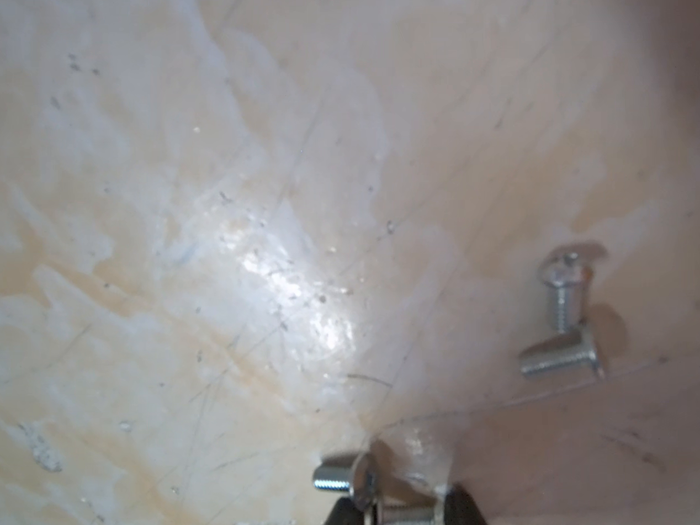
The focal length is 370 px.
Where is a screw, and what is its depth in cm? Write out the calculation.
Pixel: (566, 274)
Opposite edges: (560, 254), (578, 323)
Size in pixels = sqrt((578 - 560)**2 + (323 - 254)**2) = 71 px
Physical size ~ 1.4 cm
Depth = focal length * physical size / size in pixels = 370 * 1.4 / 71 = 7.3 cm
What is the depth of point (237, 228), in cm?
7.8
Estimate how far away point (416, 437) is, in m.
0.091
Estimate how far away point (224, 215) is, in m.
0.077
